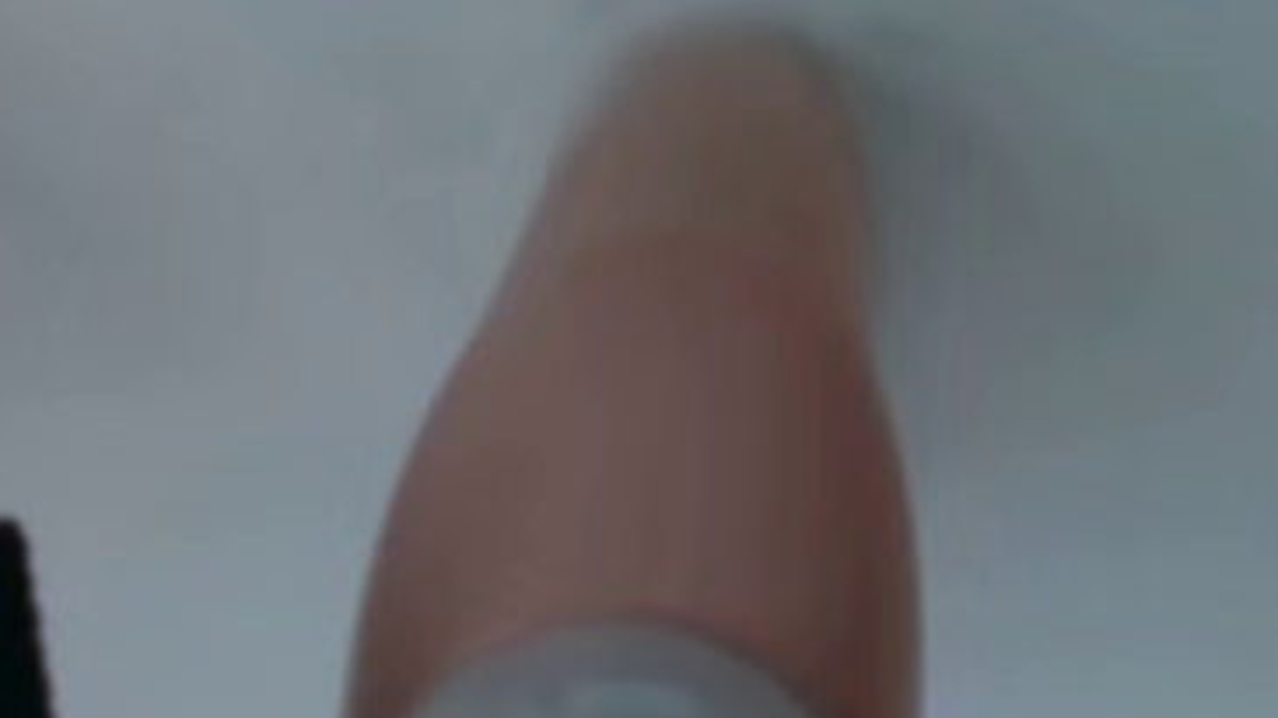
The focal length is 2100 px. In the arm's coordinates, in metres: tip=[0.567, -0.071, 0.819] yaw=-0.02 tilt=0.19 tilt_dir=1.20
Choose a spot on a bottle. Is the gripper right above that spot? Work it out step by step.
Bottle: at (635, 667)
Going straight down, the gripper lands at: (845, 609)
Offset right in the picture ≈ -0.012 m
Offset up in the picture ≈ 0.004 m
Picture right, in the arm's axes = (cos(yaw), sin(yaw)) = (cos(-0.02), sin(-0.02)) = (1.000, -0.020)
Picture up, in the arm's axes = (-sin(yaw), cos(yaw)) = (0.020, 1.000)
Move = offset right × picture right + offset up × picture up = -0.012 × (1.000, -0.020) + 0.004 × (0.020, 1.000) = (-0.012, 0.004) m
New position = tip + move = (0.567, -0.071) + (-0.012, 0.004) = (0.555, -0.067) m
Length of the move = √((-0.012)² + 0.004²) = 0.013 m
Lined up (within 0.02 m)? 0.013 < 0.02, so yes
